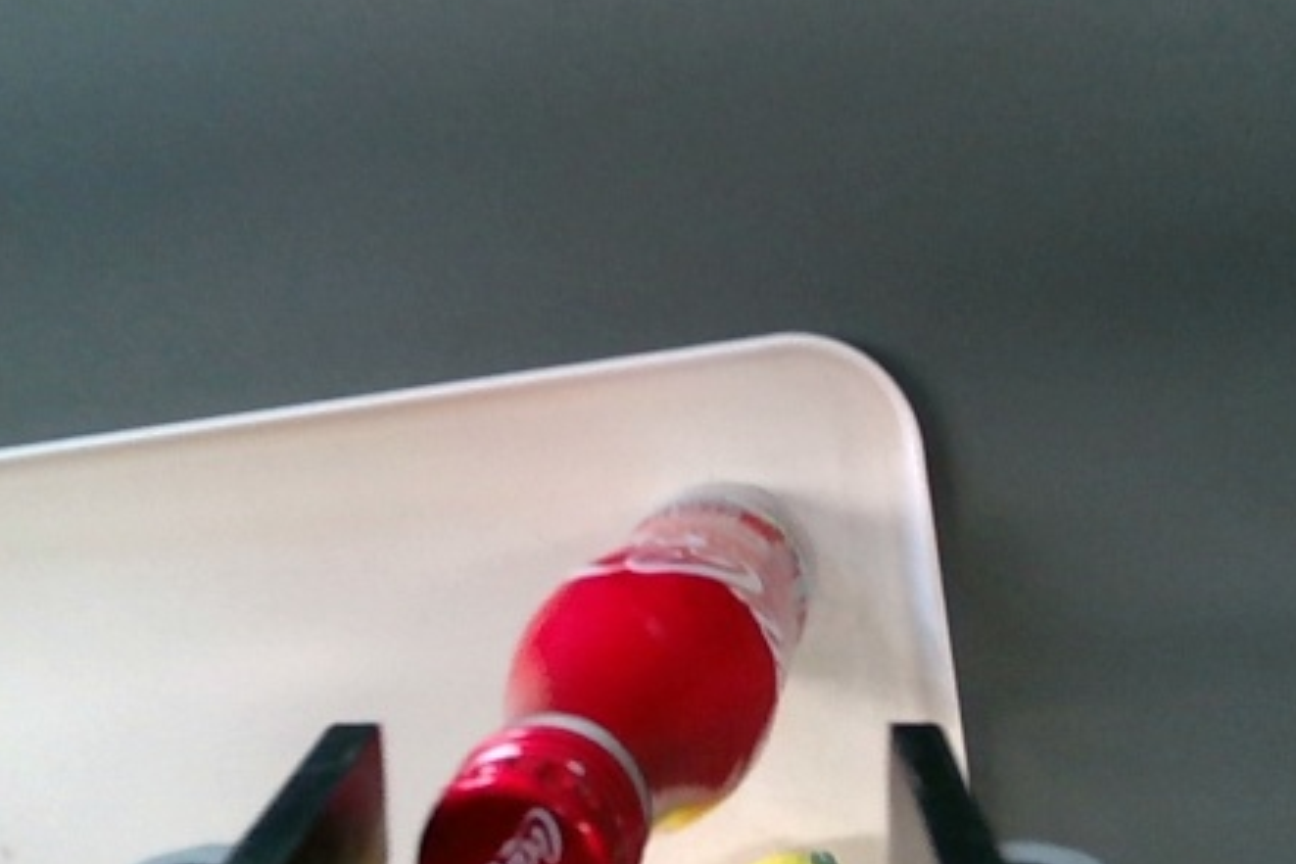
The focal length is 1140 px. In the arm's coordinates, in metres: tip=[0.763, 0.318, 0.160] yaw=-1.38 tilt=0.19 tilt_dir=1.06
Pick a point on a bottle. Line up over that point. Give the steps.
Bottle: at (650, 668)
Spot straight below the gripper: (621, 766)
Gap right in the picture: about 0.000 m
Gap up in the picture: about 0.008 m
Picture right, in the arm's axes = (cos(yaw), sin(yaw)) = (cos(-1.38), sin(-1.38)) = (0.190, -0.982)
Picture up, in the arm's axes = (-sin(yaw), cos(yaw)) = (0.982, 0.190)
Move = gap right * picture right + gap up * picture up = 0.000 * (0.190, -0.982) + 0.008 * (0.982, 0.190) = (0.008, 0.002) m
New position = tip + move = (0.763, 0.318) + (0.008, 0.002) = (0.771, 0.320) m
Distance to move = sqrt(0.008^2 + 0.002^2) = 0.008 m
Lined up to begin with (within 0.02 m)? 0.008 < 0.02, so yes
